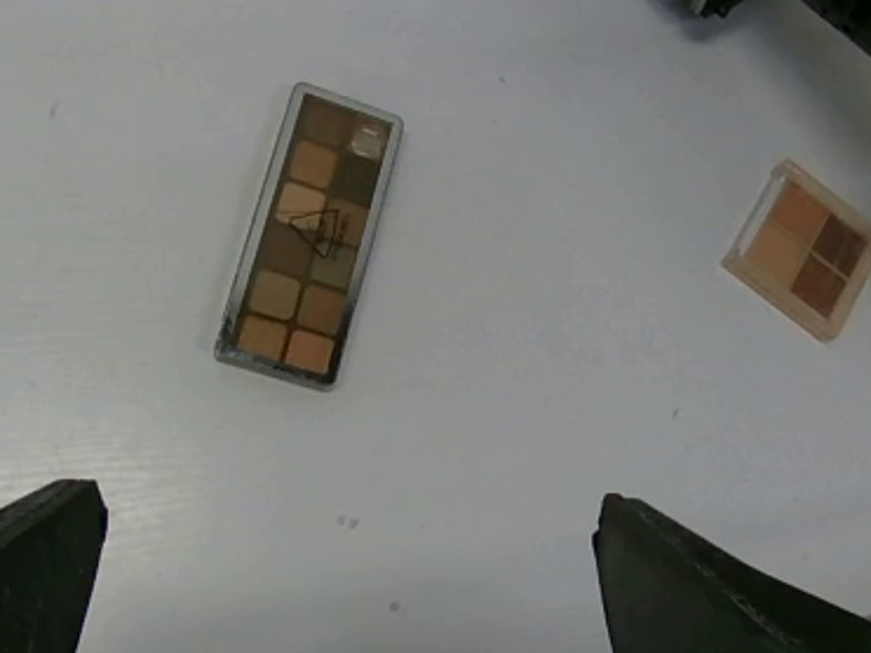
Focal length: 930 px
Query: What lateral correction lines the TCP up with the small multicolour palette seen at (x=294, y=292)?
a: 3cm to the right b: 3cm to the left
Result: b
